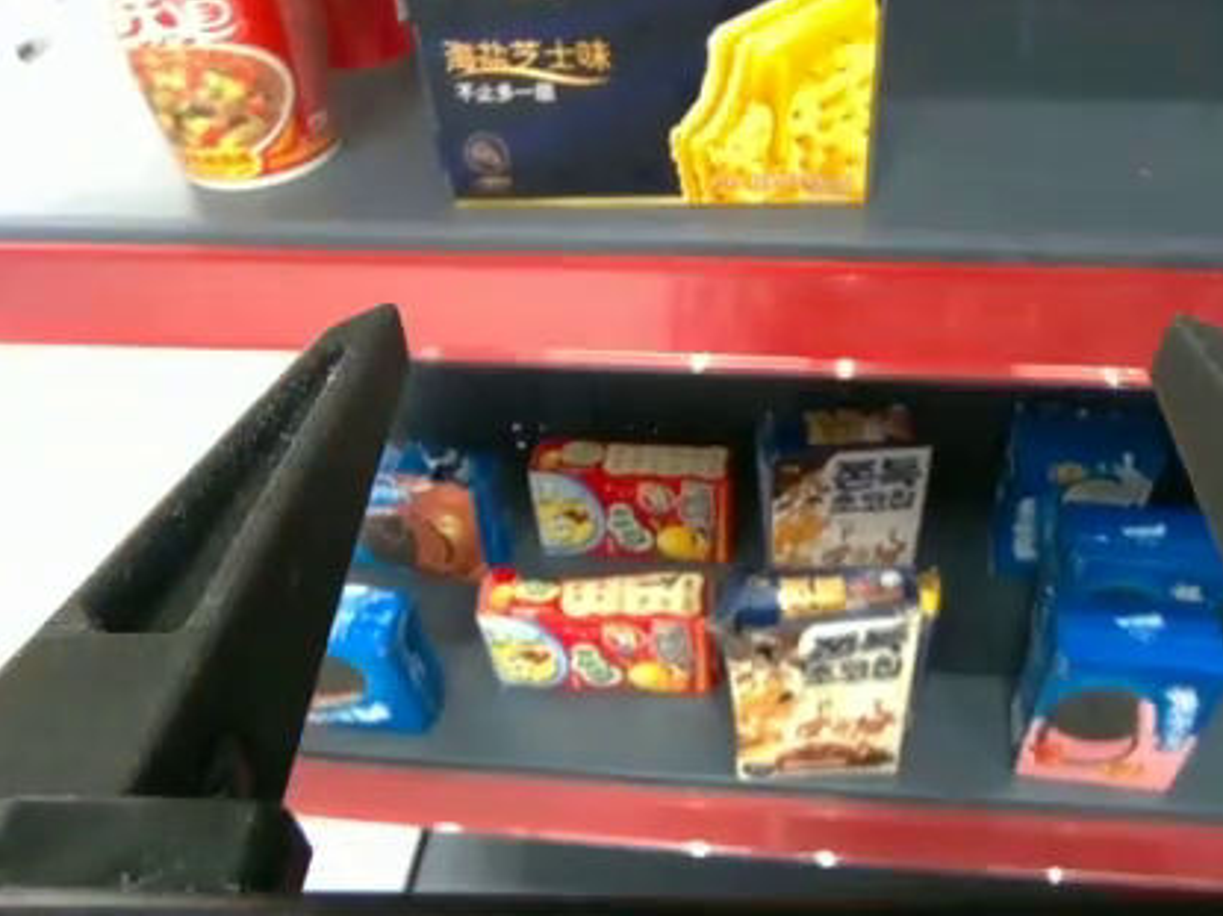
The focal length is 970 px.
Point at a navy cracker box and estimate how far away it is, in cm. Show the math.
Pixel: (649, 22)
Opposite edges: (421, 49), (880, 44)
Size in the image = √((880 - 421)² + (49 - 44)²) = 459 px
Actual size ≈ 15.8 cm
Depth = focal length × actual size / size in the image = 970 × 15.8 / 459 = 33.4 cm
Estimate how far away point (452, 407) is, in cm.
76.5
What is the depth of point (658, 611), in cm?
61.2
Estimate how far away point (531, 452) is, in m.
0.767
